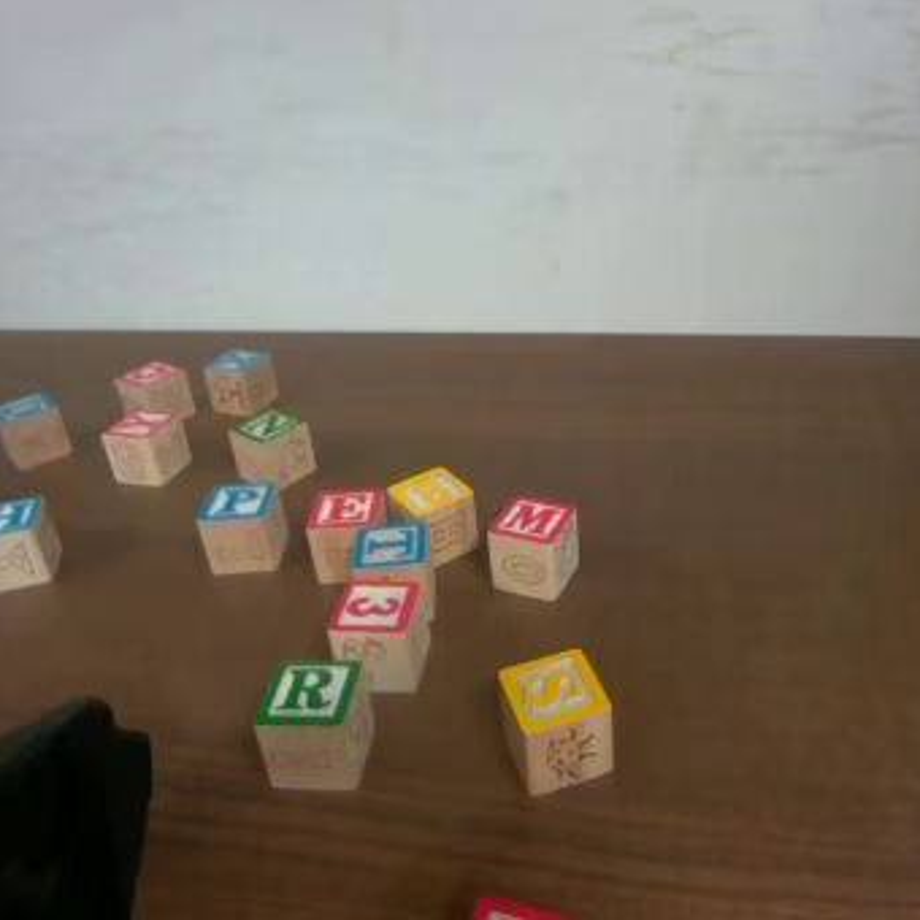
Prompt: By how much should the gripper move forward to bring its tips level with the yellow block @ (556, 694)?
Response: approximately 16cm

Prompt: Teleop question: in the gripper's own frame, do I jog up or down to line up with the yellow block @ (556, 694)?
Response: down

